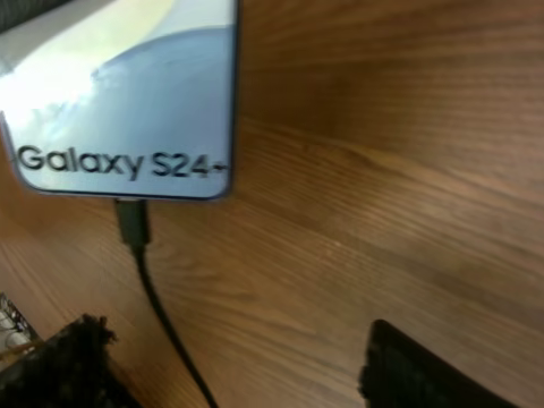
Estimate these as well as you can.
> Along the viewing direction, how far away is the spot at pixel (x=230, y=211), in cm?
37.9 cm
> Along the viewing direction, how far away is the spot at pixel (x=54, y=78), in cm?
10.0 cm
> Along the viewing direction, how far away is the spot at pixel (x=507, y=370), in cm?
25.5 cm
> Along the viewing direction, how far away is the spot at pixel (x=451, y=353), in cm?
27.2 cm
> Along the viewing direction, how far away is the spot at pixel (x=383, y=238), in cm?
29.9 cm
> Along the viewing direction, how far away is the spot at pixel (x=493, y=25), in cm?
26.8 cm
